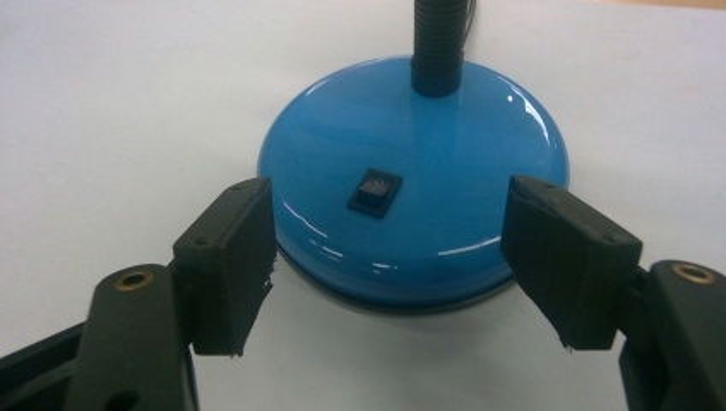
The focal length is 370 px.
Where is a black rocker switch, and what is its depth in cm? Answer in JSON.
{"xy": [377, 189], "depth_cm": 14.6}
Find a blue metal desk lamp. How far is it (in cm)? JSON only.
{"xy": [399, 142], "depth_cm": 16.4}
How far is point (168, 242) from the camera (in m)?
0.174
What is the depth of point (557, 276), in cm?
8.0
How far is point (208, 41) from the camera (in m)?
0.284
